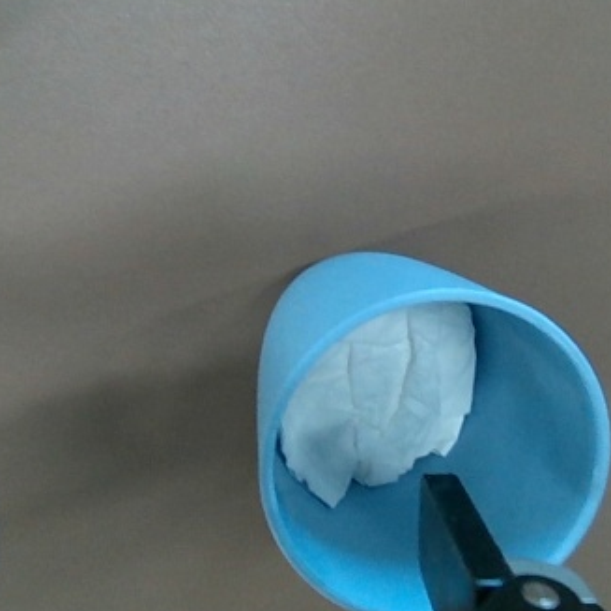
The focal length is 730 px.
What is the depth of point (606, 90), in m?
0.254
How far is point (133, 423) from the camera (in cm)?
25.9
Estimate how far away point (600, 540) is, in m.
0.277
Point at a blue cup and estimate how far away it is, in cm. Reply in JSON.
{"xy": [529, 456], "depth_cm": 19.0}
